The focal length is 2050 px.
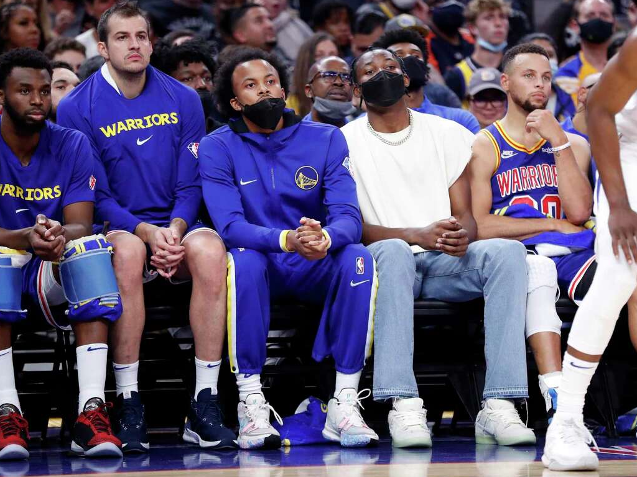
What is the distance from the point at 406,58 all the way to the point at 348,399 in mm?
3418

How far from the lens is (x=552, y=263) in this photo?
9414mm

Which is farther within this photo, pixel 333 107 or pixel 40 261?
pixel 333 107

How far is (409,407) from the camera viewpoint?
8.61m

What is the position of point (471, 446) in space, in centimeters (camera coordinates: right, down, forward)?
(64, 87, 861)

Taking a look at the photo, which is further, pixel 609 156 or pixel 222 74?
pixel 222 74

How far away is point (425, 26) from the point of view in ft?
47.2

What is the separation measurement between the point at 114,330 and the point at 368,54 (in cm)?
222

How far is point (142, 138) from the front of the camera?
9.90 m

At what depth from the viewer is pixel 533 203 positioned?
406 inches

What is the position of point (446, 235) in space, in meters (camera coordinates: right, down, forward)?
(0.58, -0.01, 9.23)

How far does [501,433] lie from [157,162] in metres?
2.36

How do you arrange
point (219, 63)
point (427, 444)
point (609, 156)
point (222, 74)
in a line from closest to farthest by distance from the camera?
point (609, 156) < point (427, 444) < point (222, 74) < point (219, 63)

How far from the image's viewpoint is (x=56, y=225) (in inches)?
331

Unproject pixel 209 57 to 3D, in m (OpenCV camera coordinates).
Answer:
(-0.62, -1.04, 11.74)

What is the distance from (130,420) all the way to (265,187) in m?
1.54

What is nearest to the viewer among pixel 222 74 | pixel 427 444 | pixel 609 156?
pixel 609 156

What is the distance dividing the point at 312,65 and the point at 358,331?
3.90 m

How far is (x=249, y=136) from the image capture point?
968cm

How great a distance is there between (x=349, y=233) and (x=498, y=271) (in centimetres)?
68

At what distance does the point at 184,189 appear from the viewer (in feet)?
32.4

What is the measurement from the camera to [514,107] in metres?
10.7

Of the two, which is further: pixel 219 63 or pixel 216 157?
pixel 219 63
